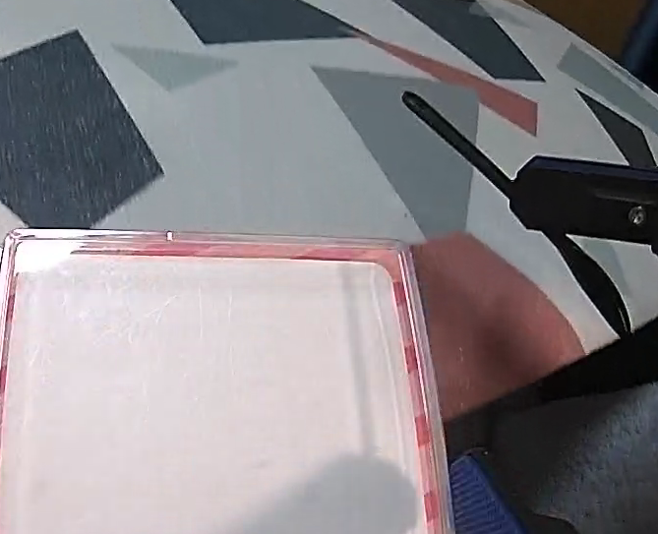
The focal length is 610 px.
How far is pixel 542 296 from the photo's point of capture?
0.811 ft

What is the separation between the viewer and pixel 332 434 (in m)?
0.125

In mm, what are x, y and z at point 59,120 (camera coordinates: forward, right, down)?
(236, -113, -64)

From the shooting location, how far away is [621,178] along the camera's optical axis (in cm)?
15.4

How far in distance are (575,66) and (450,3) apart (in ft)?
0.394

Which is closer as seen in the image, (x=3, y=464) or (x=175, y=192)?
(x=3, y=464)

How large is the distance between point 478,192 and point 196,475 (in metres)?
0.212

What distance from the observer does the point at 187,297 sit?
0.131 m

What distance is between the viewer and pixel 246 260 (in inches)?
5.52

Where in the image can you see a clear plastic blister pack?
[211,478]

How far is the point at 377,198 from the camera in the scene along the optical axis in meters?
0.257

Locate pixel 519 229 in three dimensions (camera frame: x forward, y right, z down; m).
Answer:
(0.274, 0.090, -0.017)

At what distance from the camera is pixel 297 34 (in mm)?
351

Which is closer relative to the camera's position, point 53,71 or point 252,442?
point 252,442

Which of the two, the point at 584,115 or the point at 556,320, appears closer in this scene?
the point at 556,320

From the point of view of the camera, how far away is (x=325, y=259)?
14.7 cm

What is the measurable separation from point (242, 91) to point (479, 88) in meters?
0.165

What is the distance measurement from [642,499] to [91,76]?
0.371m
